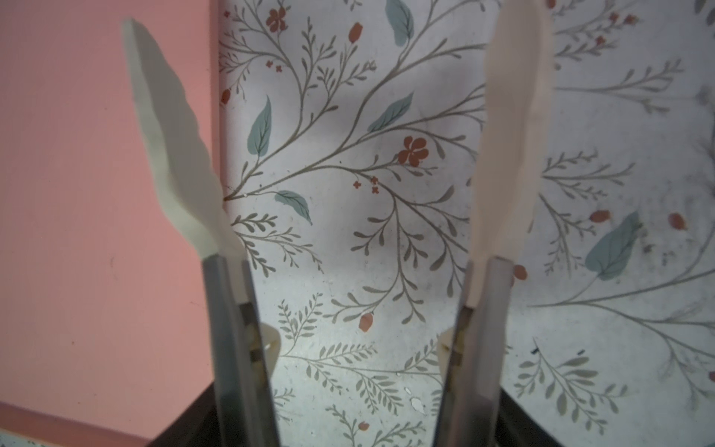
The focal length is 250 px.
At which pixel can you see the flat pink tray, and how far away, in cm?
(97,194), 17.1 cm

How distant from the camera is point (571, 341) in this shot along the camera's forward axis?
0.417 feet

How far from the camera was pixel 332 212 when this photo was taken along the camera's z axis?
146 mm

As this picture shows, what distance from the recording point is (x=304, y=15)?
5.56 inches

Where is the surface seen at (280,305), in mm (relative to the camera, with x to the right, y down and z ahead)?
(-47, 51, 155)

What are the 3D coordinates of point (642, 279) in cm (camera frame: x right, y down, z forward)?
(13.8, 2.8, 12.0)

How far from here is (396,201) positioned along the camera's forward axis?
13.9 cm

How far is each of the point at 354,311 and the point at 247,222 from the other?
0.083m

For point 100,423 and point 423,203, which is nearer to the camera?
point 423,203

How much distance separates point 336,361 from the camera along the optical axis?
0.151 meters

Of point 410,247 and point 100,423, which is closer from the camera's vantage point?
point 410,247

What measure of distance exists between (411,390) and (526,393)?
60 mm

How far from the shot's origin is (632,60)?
115 millimetres

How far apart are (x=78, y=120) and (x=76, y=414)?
0.666 feet

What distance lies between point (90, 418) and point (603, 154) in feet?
1.200

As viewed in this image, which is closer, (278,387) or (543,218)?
(543,218)

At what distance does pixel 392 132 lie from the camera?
137 millimetres

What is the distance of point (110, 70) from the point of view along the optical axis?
161 mm
